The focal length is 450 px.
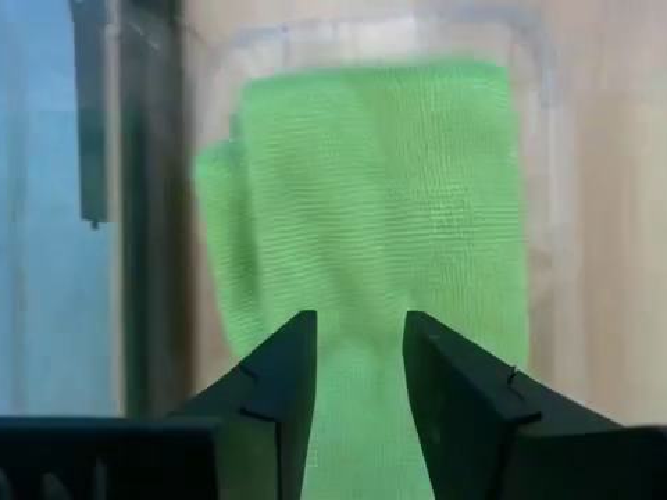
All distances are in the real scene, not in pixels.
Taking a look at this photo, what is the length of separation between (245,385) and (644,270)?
0.162 meters

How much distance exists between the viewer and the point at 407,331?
101 millimetres

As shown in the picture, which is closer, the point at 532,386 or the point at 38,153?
the point at 532,386

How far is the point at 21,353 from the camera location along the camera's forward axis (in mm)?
200

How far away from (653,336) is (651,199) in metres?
0.050

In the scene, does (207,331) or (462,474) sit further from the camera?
(207,331)

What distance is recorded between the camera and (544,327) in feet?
0.558

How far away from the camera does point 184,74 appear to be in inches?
7.39

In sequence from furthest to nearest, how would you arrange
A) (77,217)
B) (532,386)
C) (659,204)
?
(77,217) → (659,204) → (532,386)

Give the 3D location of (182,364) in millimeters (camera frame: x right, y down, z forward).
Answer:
(-63, 48, 187)

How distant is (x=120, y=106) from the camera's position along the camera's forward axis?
18.7 cm

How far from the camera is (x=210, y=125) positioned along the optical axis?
18.7 centimetres

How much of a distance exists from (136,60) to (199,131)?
0.126ft

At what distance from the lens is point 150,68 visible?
0.183 m

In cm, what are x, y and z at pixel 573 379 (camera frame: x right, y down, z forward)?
(9.0, 4.9, 16.9)

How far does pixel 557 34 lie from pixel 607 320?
108 mm

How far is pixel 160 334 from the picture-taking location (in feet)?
0.605

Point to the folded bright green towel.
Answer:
(388, 209)
